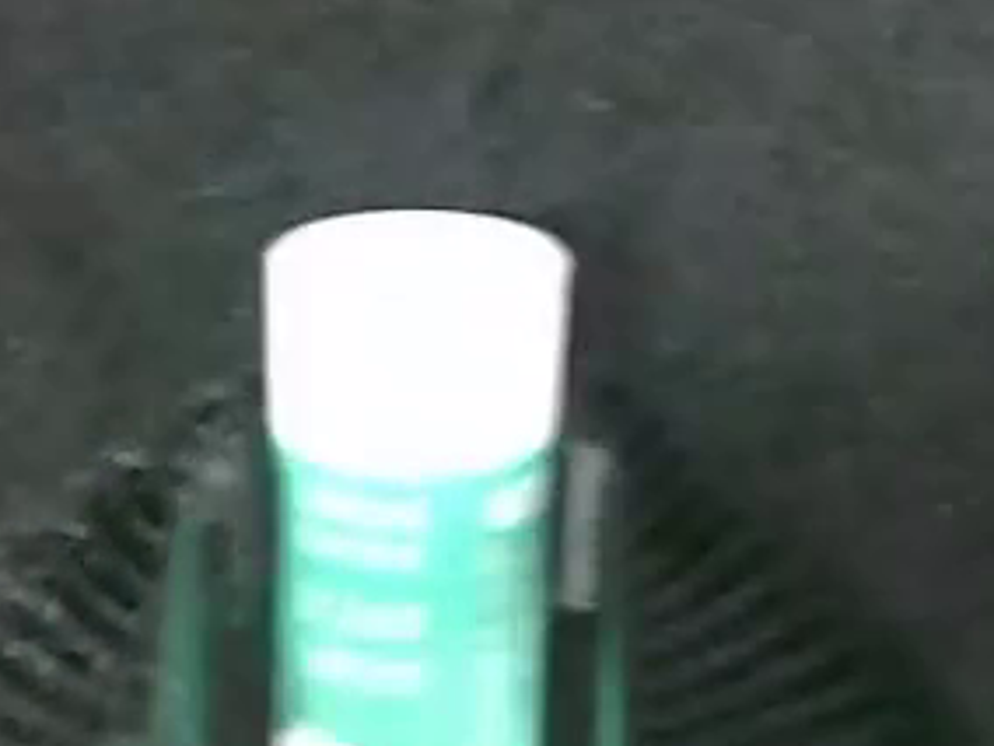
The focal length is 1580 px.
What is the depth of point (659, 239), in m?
0.121
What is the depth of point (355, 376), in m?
0.108
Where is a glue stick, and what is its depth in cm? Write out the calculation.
Position in the image: (418, 323)
Edge pixels: (278, 644), (540, 644)
Size in pixels = 540 − 278 = 262 px
Real size ≈ 1.9 cm
Depth = focal length × real size ÷ size in pixels = 1580 × 1.9 ÷ 262 = 11.5 cm
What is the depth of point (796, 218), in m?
0.121
